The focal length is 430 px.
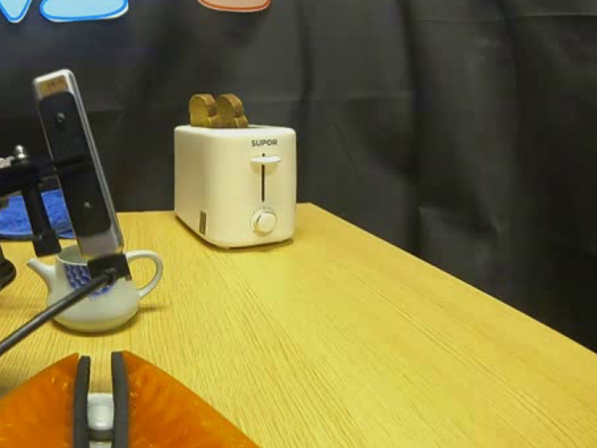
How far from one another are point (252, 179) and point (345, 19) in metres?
0.501

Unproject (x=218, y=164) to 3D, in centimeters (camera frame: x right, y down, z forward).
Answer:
(-9.5, -8.1, 49.7)

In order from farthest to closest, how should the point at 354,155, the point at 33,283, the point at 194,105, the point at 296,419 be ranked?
the point at 354,155
the point at 194,105
the point at 33,283
the point at 296,419

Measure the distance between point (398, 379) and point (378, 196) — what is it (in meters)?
0.581

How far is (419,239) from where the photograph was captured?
0.770 meters

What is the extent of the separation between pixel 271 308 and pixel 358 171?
507 millimetres

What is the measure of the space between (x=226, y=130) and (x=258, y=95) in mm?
270

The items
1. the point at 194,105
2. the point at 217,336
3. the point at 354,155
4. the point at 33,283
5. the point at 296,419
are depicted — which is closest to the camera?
the point at 296,419

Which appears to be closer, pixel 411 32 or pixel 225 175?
pixel 225 175

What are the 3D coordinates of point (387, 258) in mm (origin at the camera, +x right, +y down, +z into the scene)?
(116, 49, 527)

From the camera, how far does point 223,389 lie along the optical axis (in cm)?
25.9

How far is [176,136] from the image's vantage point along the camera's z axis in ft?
2.051

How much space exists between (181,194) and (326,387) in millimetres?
439

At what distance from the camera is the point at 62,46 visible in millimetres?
555

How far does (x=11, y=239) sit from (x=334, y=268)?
16.88 inches

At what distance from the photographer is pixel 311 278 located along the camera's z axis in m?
0.459

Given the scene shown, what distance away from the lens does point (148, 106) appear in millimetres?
648

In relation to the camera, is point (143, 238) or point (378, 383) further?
point (143, 238)

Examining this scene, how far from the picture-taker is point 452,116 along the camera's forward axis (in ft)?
2.306

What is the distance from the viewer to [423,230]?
2.504 feet

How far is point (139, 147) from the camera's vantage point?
65.9cm

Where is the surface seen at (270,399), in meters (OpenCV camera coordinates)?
(-0.006, 0.125, 0.252)

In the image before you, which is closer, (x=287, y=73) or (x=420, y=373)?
(x=420, y=373)
